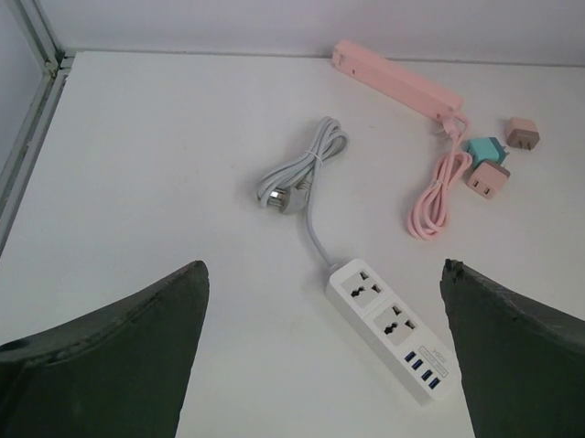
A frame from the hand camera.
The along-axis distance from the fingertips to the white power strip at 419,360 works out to 5.2 cm.
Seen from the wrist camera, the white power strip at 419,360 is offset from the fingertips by 8.8 cm to the right.
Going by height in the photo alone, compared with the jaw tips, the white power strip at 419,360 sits lower.
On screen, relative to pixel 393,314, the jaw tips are higher.
